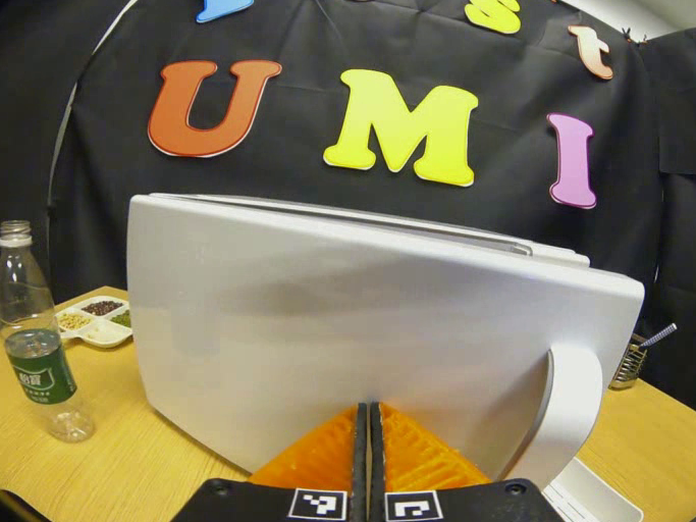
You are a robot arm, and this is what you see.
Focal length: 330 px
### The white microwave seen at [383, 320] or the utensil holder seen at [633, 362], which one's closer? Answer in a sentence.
Weighing the utensil holder seen at [633, 362] against the white microwave seen at [383, 320] for camera distance, the nearer is the white microwave.

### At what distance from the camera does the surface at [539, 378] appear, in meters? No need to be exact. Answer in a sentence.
The depth of the surface at [539, 378] is 0.12 m.

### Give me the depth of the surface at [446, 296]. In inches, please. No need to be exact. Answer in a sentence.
From the viewpoint of this photo, the surface at [446, 296] is 5 in away.

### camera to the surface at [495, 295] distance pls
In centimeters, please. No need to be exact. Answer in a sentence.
From where the picture was taken, the surface at [495, 295] is about 12 cm away.

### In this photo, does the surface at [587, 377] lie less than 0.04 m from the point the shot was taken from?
Nope

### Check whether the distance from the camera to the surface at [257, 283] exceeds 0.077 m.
Yep

